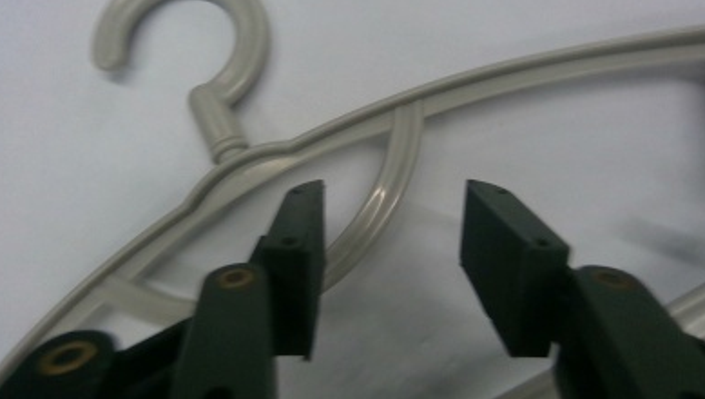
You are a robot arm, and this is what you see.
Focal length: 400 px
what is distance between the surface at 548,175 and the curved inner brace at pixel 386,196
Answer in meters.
around 0.055 m

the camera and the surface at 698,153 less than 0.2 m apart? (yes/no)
yes

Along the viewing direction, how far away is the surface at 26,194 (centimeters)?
around 15.6 cm

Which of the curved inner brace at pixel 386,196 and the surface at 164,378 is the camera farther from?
the curved inner brace at pixel 386,196

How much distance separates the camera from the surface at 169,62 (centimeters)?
around 15.2 cm

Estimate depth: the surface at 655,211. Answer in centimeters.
around 12.8 cm

